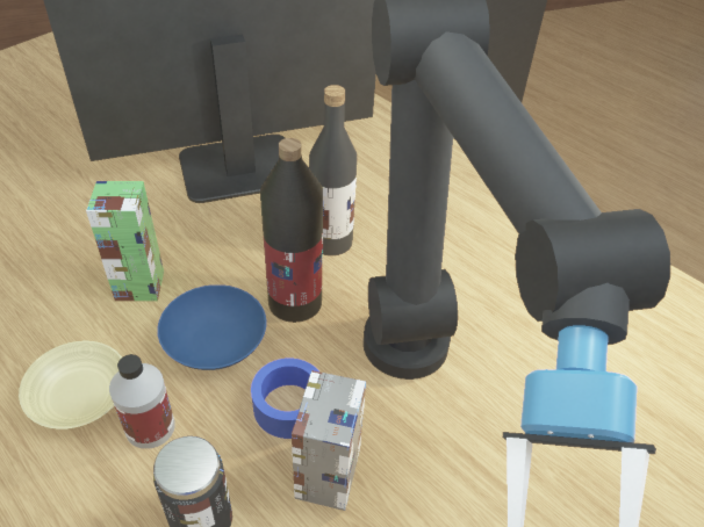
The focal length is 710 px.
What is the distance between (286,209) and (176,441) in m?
0.34

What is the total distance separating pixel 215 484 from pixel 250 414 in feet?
0.72

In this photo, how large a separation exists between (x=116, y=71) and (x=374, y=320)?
601mm

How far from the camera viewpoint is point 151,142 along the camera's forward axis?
128.3 centimetres

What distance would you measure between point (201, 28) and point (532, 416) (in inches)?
33.28

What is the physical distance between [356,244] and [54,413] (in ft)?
1.86

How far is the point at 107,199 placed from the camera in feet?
3.34

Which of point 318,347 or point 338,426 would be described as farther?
point 318,347

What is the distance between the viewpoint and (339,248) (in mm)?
1222

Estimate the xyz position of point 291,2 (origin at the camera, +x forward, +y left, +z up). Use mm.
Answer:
(1183, 101, 429)

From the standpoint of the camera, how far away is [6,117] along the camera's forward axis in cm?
148.7

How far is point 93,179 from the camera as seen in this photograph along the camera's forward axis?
135.3cm

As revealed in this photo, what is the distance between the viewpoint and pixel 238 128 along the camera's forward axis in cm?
128.8

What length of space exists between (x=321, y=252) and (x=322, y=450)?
340mm

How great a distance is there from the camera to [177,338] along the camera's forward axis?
1.07 meters

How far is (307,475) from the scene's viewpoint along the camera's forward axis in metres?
0.86

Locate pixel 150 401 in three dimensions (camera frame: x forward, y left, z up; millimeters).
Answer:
(885, 257, -176)

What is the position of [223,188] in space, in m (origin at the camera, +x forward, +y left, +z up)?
(1.331, 0.242, 0.141)

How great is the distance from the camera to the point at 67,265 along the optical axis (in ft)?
3.91
